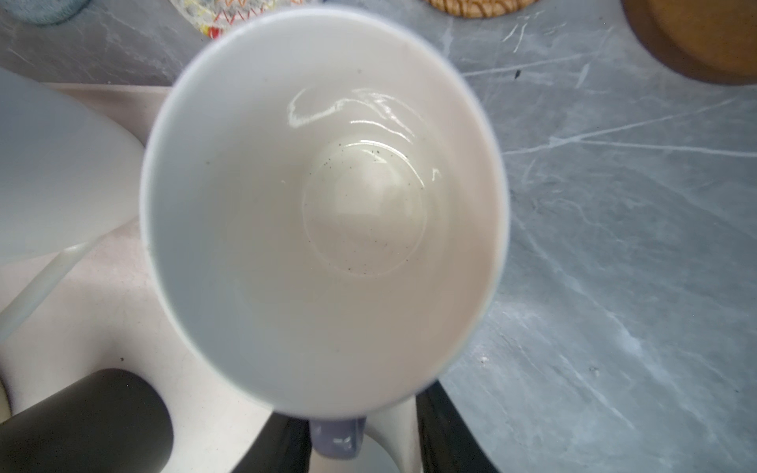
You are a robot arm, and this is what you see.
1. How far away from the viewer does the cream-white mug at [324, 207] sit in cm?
14.7cm.
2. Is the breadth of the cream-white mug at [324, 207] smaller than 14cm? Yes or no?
Yes.
